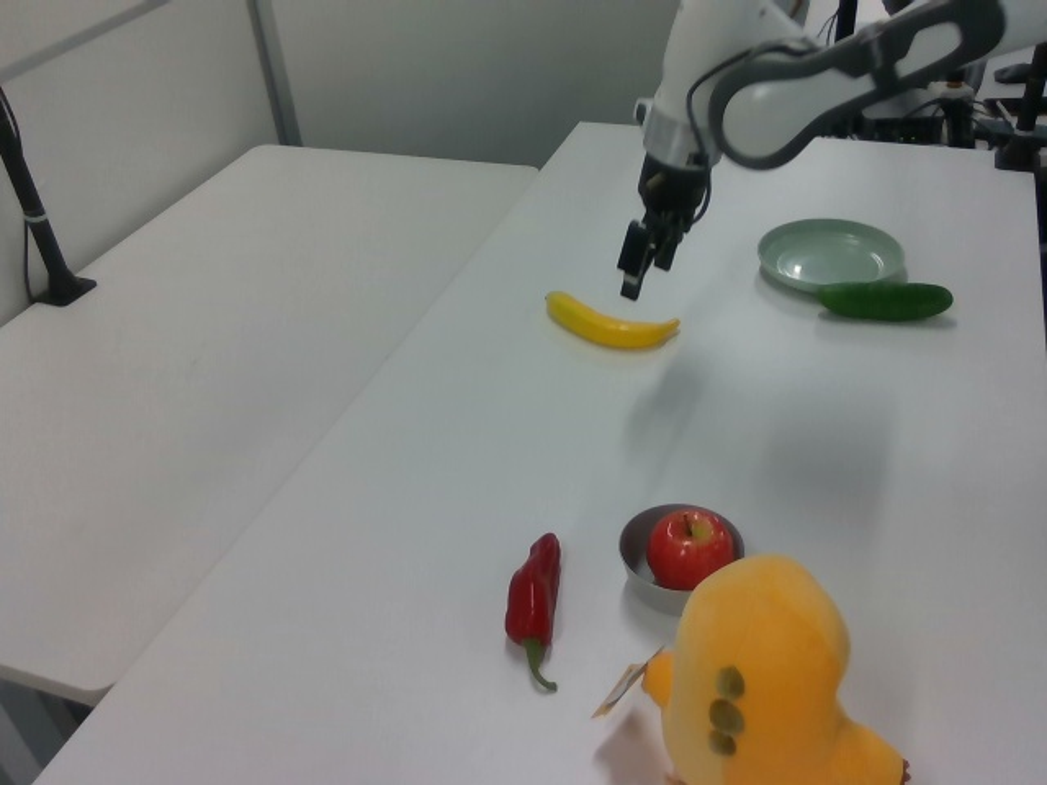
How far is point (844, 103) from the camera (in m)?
0.890
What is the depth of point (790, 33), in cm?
97.8
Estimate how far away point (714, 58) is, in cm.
98.9
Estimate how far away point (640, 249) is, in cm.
110.2
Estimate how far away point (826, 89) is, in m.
0.888
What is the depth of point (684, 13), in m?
0.990
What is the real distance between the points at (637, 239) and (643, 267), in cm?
4.2
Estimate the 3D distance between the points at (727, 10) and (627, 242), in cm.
26.1
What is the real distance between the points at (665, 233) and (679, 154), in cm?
10.3
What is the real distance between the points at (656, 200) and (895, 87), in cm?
29.4
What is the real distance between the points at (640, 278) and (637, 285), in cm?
1.0
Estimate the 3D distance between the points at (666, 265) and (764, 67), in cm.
35.2
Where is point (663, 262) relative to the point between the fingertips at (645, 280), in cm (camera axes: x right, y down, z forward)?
2.5, -2.5, 2.7
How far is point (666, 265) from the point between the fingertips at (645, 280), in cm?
4.5
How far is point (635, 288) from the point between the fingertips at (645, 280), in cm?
5.2
